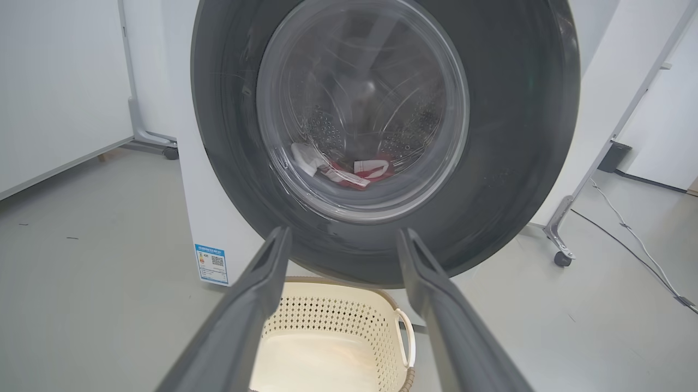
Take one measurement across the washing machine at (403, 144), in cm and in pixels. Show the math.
True size ≈ 53.6 cm
Opposite edges: (179, 144), (569, 144)
Size in pixels = 569 - 179 = 390 px
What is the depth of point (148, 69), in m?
0.922
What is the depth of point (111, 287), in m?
0.569
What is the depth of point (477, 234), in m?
0.343
